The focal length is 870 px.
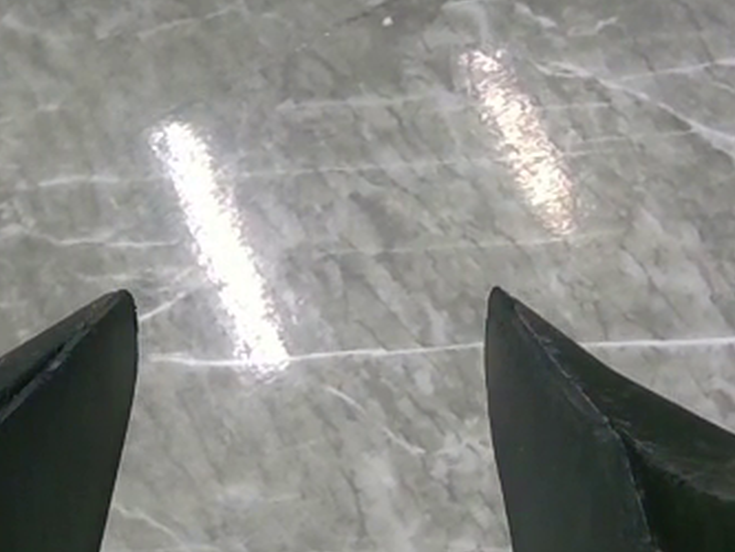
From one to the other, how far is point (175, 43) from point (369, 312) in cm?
15.2

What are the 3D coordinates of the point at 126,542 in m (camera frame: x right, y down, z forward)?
(-0.098, 0.107, 0.356)

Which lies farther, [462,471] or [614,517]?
[462,471]

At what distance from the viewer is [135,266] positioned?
1.223 ft

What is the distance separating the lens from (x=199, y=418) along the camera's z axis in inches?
14.08

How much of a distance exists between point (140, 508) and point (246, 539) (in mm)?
47

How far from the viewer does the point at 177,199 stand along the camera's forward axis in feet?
1.22

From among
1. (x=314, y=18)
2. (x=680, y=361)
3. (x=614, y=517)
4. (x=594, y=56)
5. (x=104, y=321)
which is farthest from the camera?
(x=314, y=18)

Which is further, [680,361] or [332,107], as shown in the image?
[332,107]

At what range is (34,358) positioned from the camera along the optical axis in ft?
0.37

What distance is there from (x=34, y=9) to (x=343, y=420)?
0.24 meters

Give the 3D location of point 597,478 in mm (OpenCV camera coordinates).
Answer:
(22, 19, 86)

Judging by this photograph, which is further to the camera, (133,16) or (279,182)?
(133,16)

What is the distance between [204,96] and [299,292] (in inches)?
3.90

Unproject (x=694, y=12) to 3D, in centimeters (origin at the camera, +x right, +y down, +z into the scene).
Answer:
(12.9, -10.4, 34.0)

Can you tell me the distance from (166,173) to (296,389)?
0.11 meters

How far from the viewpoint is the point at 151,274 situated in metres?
0.37

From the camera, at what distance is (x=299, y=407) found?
350 mm

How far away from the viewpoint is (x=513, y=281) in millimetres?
340

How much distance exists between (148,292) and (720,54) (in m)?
0.25

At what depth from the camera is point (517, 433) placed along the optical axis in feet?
0.40

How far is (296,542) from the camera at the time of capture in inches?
13.50

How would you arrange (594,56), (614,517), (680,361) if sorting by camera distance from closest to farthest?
(614,517) → (680,361) → (594,56)
